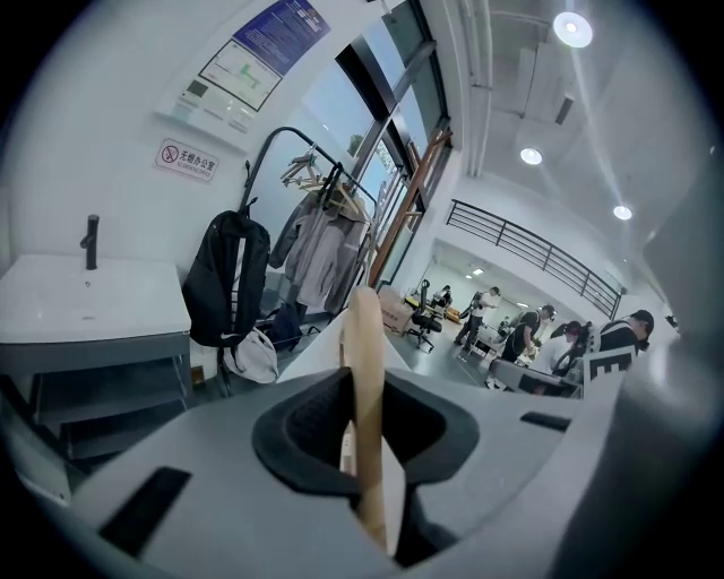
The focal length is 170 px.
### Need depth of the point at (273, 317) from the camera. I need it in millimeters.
1580 mm

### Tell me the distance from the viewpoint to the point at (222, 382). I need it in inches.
33.3 in

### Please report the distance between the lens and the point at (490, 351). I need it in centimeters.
389.9 cm

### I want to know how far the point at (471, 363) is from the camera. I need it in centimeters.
321.8 cm

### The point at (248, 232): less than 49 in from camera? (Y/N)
Y

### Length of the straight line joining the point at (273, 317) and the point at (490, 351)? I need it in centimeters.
526.1 cm

